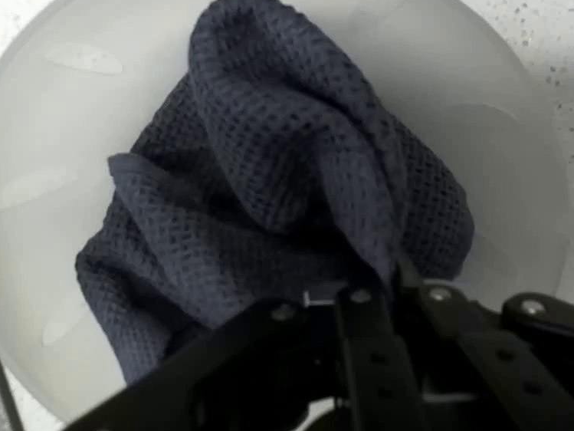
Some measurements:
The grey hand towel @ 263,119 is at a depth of 6.9 inches.
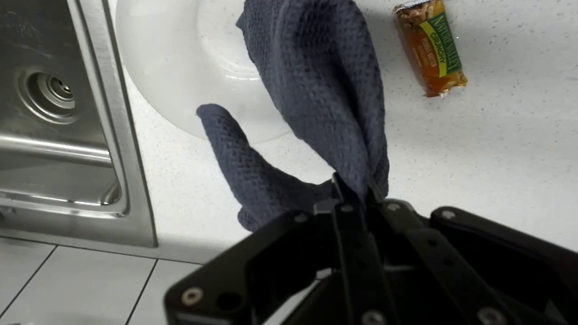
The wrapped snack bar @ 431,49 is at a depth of 13.5 inches.
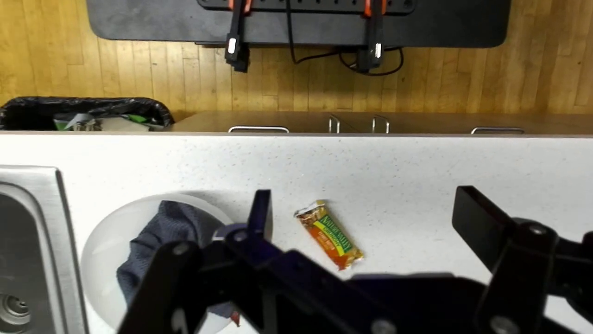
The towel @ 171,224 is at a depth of 16.3 inches.
